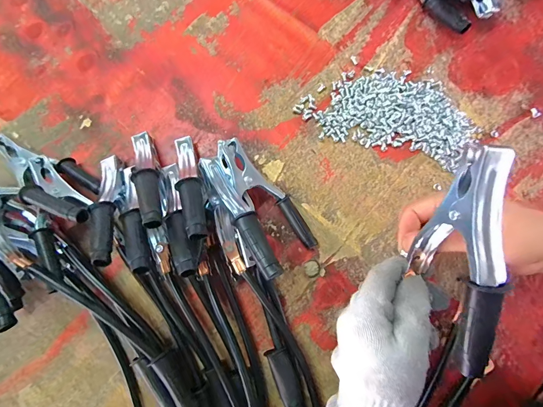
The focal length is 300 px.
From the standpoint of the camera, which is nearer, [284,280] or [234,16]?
[284,280]

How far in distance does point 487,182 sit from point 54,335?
0.431 meters

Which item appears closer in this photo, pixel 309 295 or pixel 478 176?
pixel 478 176

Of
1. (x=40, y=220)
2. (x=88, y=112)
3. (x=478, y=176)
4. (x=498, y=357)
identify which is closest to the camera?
(x=478, y=176)

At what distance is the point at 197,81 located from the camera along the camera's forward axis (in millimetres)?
372

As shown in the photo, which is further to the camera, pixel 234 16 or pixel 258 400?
pixel 234 16

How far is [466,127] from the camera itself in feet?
1.191

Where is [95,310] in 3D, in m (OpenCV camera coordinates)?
(-0.168, 0.102, 0.274)

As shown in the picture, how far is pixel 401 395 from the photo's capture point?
0.707 ft

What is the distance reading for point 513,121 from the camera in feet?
1.212

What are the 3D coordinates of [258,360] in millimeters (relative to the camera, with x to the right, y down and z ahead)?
(-15, 170, 317)

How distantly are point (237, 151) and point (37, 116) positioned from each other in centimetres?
26.9

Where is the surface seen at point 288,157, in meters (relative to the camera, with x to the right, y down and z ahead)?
(0.020, -0.055, 0.358)

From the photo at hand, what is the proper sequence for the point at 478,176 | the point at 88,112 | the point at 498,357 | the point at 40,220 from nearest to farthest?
the point at 478,176 < the point at 40,220 < the point at 498,357 < the point at 88,112

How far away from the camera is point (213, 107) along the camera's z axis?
36.7cm

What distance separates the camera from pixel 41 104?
0.366 meters

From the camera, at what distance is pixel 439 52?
1.259 ft

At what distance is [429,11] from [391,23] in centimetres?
4.7

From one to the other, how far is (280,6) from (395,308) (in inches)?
15.13

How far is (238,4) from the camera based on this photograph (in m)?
0.393

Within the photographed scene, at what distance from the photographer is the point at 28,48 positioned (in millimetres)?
377

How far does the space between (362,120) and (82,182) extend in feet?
1.097

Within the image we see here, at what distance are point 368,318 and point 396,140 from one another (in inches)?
8.61
